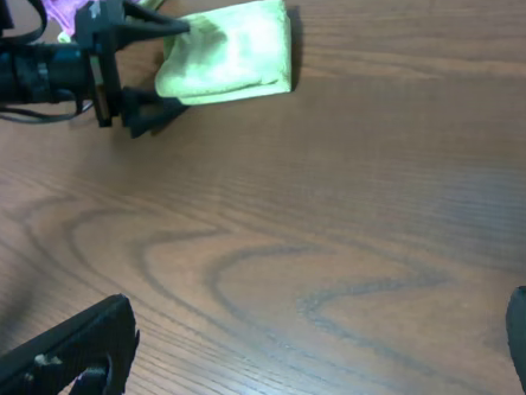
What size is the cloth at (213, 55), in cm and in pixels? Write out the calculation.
Physical size ≈ 14.7 cm
Edge pixels: (163, 63), (289, 43)
Size in pixels = √((289 − 163)² + (63 − 43)²) = 128 px
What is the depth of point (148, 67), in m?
0.52
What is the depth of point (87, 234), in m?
0.42
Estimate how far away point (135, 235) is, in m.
0.39
